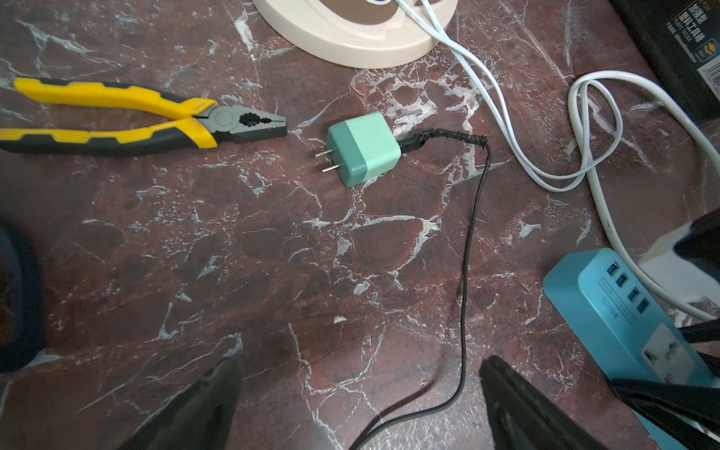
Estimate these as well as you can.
(1) Compared with the jaws, is the yellow pliers @ (120,96) on the left or the right?
Solution: Left
(2) Looking at the wrist camera feed, what's the up/down separation between the yellow pliers @ (120,96) and the gripper's pointing line? Roughly is fine.
Solution: 83 mm up
(3) Along the gripper's forward direction, how far do the fingertips have left to the yellow pliers @ (120,96)? Roughly is fine.
Solution: Roughly 133 mm
